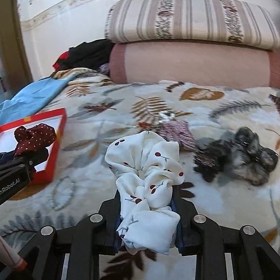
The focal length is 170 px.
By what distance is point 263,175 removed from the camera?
192mm

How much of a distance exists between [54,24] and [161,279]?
1.426 meters

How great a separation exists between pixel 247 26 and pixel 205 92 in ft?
1.147

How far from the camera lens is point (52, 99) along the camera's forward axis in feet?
2.007

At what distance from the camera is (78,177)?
0.880 feet

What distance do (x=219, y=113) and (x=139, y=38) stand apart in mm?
455

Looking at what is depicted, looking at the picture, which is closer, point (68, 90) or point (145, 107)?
point (145, 107)

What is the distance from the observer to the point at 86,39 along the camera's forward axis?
911mm

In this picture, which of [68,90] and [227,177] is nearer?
[227,177]

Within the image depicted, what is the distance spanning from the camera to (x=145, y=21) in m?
0.540

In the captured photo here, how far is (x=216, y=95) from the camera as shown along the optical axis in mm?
478

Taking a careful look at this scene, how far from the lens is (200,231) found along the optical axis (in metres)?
0.065

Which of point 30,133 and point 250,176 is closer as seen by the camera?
point 30,133

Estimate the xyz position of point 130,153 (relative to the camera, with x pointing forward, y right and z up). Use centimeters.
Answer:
(11.6, -0.6, -0.9)

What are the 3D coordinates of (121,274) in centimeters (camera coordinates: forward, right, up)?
(13.9, -2.3, -14.9)

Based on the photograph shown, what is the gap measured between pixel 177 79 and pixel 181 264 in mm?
637

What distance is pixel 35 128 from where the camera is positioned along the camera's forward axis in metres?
0.183
